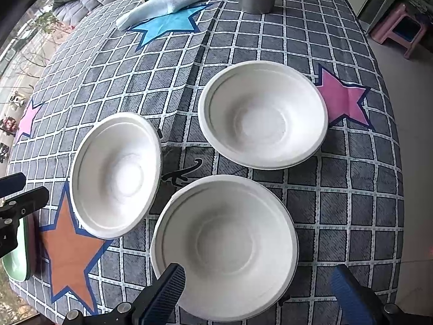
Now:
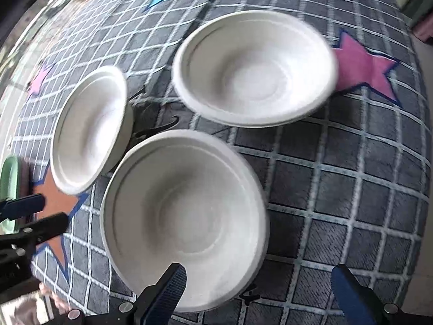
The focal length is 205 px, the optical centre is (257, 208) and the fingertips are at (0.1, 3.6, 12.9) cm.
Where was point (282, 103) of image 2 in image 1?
[287, 144]
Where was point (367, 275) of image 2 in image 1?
[367, 264]
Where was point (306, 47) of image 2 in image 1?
[300, 93]
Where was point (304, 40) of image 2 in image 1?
[297, 86]
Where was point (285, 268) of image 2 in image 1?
[305, 270]
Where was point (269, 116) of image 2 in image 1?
[284, 160]
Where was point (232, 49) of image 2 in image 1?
[239, 96]
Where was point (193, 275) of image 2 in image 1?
[234, 290]
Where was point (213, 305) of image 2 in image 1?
[254, 313]
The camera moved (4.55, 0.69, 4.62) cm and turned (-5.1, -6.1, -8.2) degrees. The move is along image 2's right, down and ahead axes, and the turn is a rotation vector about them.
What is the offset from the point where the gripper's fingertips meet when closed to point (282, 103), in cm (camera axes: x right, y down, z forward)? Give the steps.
Same point in image 1: (287, 144)
Lens distortion: significant, but it mostly cancels in the depth
Corrected for the turn = (287, 144) rotated by (5.1, 6.1, 8.2) degrees = (322, 128)
Shift in x = 322 - 282 = 40 px
Pixels from centre = 322 - 257 = 65 px
Depth = (focal length · move right - pixels from centre · move ahead) / shift = (205 · 4.55 - 65 · 4.62) / 40 = (932.75 - 300.3) / 40 = 632.45 / 40 = 15.8 cm
Right of the camera ≈ 2.2 cm
Down from the camera ≈ -9.0 cm
Offset = (right, down, depth) - fingertips = (2.2, -9.0, 15.8) - (0.1, 3.6, 12.9) = (2.1, -12.6, 2.9) cm
Between the fingers? no
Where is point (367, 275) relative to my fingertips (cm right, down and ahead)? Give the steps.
Same point in image 1: (367, 264)
Lens distortion: too large to triangulate
Depth ≈ 17.0 cm
Right of the camera ≈ 10.7 cm
Down from the camera ≈ 6.5 cm
Offset = (right, down, depth) - fingertips = (10.7, 6.5, 17.0) - (0.1, 3.6, 12.9) = (10.6, 2.9, 4.1) cm
Between the fingers? no
